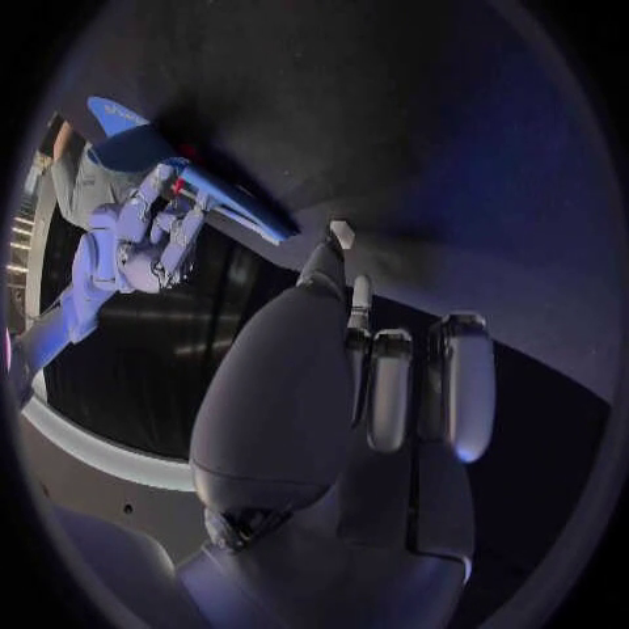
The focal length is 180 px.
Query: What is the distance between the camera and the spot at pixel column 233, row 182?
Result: about 149 mm
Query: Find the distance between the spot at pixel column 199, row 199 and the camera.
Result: about 148 mm
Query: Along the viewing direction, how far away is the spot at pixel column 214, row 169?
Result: about 132 mm
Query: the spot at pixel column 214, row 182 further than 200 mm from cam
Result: no
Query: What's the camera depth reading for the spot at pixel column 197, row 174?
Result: about 110 mm
